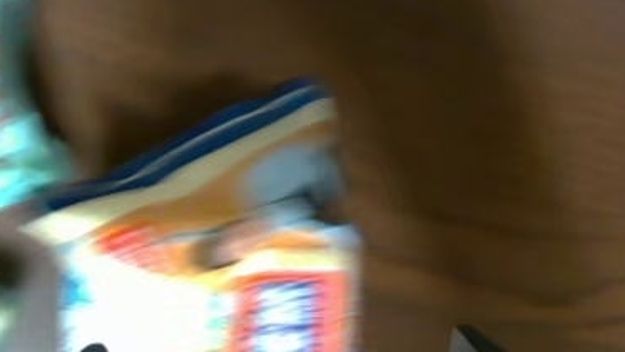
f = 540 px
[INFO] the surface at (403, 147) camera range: 0.264 meters
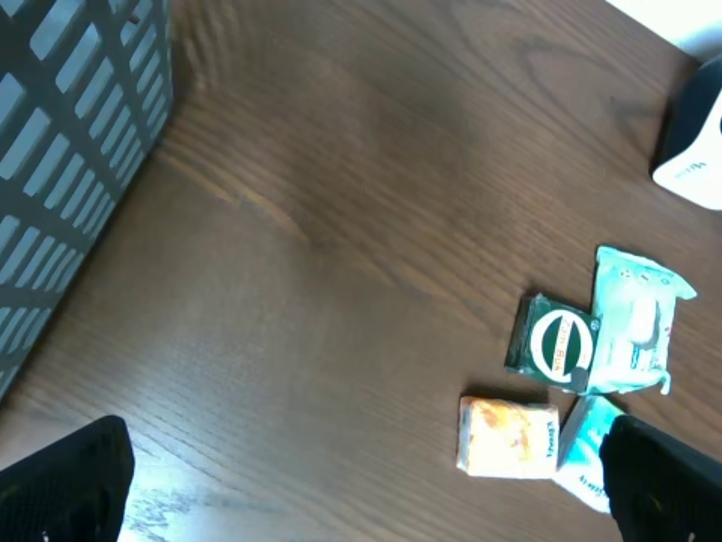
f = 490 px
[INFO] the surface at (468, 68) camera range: 0.425 meters
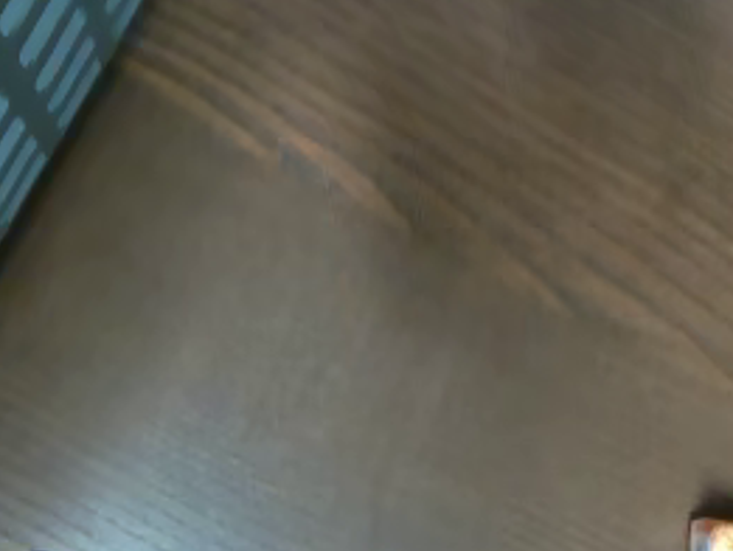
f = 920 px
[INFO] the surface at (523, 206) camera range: 0.378 meters
